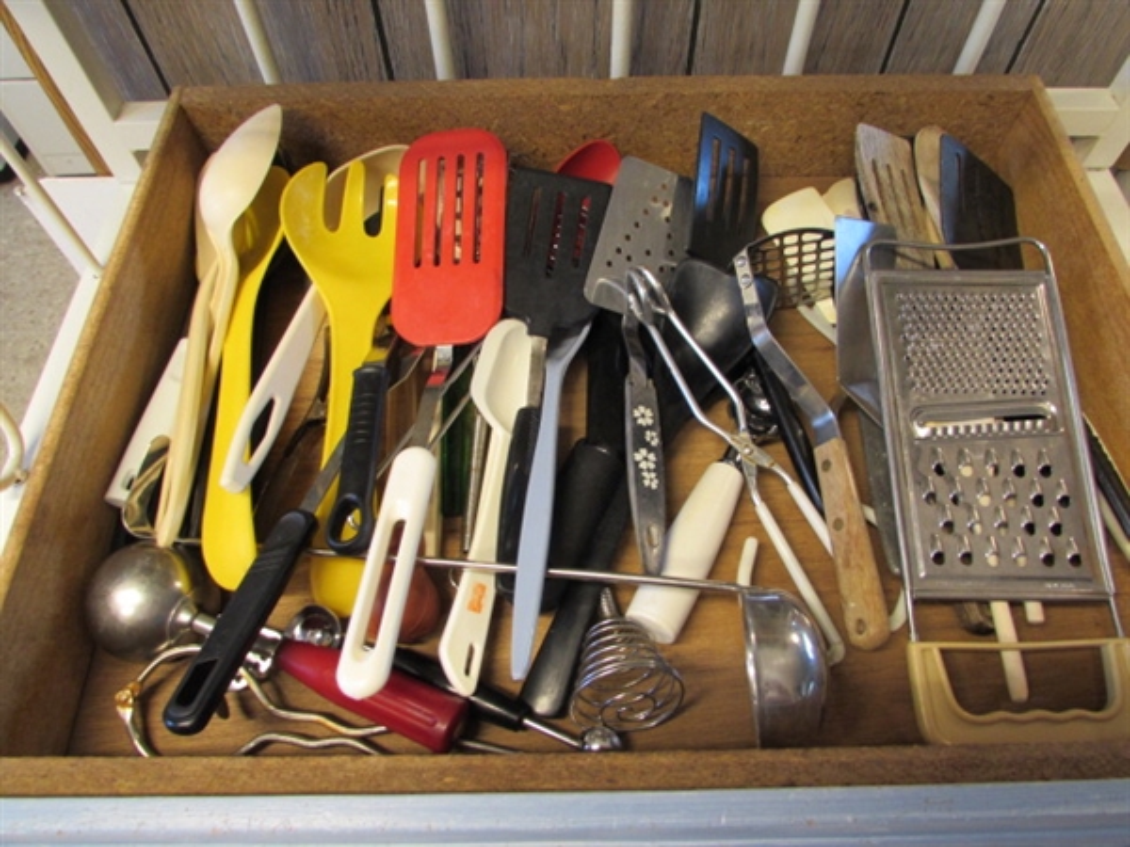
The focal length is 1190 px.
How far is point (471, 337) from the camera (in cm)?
64.1
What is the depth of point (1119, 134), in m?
0.771
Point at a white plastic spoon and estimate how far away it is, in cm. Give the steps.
Position in the image: (213, 298)
Edges: (164, 543), (262, 110)
Size in pixels = √((262 − 164)² + (543 − 110)²) = 444 px
Physical size ≈ 24.6 cm
Distance from the camera = focal length × physical size ÷ size in pixels = 1190 × 24.6 ÷ 444 = 65.9 cm
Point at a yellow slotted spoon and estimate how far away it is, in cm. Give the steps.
Position in the image: (345, 300)
Edges: (334, 608), (353, 160)
Size in pixels = √((353 − 334)² + (608 − 160)²) = 448 px
Physical size ≈ 25.2 cm
Distance from the camera = focal length × physical size ÷ size in pixels = 1190 × 25.2 ÷ 448 = 66.9 cm
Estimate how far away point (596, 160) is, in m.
0.718
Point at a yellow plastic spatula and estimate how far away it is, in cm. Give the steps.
Position in the image: (234, 394)
Edges: (219, 582), (272, 168)
Size in pixels = √((272 − 219)² + (582 − 168)²) = 417 px
Physical size ≈ 21.5 cm
Distance from the camera = focal length × physical size ÷ size in pixels = 1190 × 21.5 ÷ 417 = 61.4 cm
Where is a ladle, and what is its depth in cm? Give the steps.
Position in the image: (594, 460)
Edges: (522, 697), (722, 271)
Size in pixels = √((722 − 522)² + (697 − 271)²) = 471 px
Physical size ≈ 23.8 cm
Distance from the camera = focal length × physical size ÷ size in pixels = 1190 × 23.8 ÷ 471 = 60.1 cm
